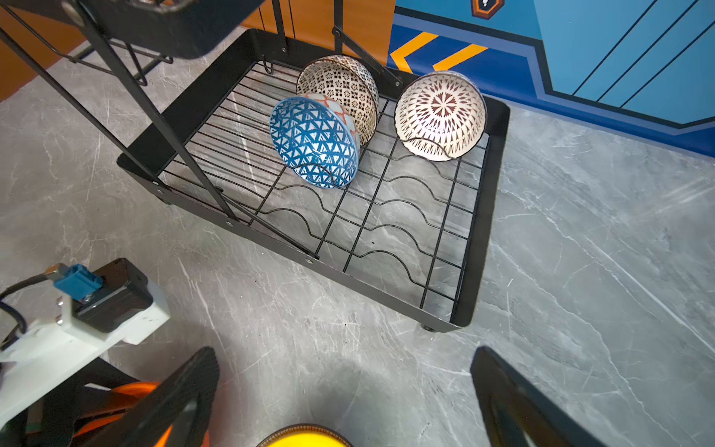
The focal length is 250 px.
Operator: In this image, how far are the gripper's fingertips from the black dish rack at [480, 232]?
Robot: Something like 9.5 inches.
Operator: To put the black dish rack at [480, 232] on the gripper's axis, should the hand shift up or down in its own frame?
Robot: Shift down.
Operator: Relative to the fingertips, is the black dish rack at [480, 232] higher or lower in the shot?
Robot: In the shot, the black dish rack at [480, 232] appears higher than the fingertips.
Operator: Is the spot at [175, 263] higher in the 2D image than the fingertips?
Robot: Yes.
